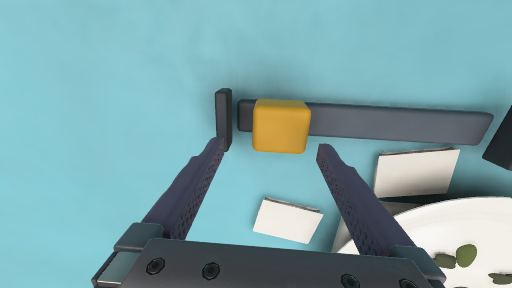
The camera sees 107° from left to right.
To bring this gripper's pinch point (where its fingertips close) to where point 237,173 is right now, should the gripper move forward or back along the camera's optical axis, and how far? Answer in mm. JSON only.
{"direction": "forward", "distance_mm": 81}

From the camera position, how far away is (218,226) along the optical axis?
0.289 m

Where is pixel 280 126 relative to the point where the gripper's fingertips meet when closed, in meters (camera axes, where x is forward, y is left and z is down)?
(-0.003, -0.009, -0.019)

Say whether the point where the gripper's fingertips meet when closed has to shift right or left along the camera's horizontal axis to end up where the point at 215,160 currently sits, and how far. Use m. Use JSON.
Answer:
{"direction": "left", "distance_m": 0.042}

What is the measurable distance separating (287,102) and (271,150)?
4.7 cm

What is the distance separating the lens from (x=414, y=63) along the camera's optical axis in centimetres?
18.6

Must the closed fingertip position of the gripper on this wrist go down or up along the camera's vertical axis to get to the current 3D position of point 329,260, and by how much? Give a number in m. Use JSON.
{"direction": "down", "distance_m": 0.029}

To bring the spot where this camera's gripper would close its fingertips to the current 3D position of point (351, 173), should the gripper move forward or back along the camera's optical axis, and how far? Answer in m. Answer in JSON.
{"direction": "back", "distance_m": 0.048}

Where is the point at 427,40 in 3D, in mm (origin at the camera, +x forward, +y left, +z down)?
(178, -159, -96)

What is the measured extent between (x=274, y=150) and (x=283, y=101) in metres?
0.047

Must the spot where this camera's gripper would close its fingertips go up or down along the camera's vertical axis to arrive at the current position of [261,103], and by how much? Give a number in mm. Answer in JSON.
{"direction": "up", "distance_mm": 40}

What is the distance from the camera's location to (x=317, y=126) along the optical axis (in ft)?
0.669

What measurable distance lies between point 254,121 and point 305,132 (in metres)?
0.045

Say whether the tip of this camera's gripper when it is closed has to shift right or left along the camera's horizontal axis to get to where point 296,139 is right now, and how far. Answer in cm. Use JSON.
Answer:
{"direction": "right", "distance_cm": 2.3}

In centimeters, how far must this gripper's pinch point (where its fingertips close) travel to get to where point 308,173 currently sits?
9.8

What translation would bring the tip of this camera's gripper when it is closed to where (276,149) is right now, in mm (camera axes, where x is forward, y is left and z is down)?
(6, -6, 1)

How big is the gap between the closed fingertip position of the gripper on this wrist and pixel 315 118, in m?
0.067

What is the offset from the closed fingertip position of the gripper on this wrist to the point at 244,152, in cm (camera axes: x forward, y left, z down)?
(6.9, 2.7, 0.6)

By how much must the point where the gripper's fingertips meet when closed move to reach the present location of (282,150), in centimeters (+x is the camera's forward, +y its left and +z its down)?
(0.6, -1.2, 0.2)

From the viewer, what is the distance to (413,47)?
18.1 cm
